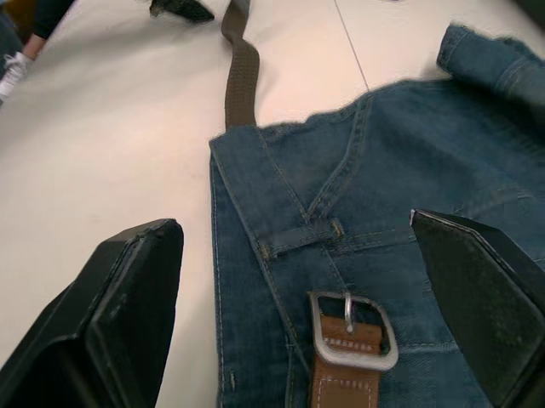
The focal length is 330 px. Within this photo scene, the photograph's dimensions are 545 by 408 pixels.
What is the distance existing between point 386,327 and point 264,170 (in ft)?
0.449

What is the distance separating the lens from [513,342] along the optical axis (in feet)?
0.199

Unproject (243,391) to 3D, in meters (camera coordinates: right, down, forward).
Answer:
(-0.013, 0.092, 0.159)

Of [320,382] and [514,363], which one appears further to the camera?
[320,382]

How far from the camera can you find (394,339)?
0.157m

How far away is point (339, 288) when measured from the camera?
0.187 meters

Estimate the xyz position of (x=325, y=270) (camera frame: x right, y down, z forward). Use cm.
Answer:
(3.2, 4.1, 19.7)

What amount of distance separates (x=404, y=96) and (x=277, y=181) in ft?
0.503

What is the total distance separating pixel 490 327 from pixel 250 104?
27.6cm

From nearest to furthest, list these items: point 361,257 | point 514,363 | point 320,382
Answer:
point 514,363, point 320,382, point 361,257

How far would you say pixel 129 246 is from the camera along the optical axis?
2.79 inches

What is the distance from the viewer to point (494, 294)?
0.214ft

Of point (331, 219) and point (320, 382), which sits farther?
point (331, 219)

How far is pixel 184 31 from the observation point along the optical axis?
1.397 ft

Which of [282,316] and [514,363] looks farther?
[282,316]

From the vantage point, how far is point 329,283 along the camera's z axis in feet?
0.627

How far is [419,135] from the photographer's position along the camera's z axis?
26.8 cm

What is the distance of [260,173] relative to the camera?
24.9 cm

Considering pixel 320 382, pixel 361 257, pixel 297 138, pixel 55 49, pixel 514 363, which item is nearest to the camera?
pixel 514 363

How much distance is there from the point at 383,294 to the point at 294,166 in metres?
0.113

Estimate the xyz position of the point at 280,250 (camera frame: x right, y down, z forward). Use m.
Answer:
(0.006, 0.031, 0.208)

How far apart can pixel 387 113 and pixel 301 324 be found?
198mm
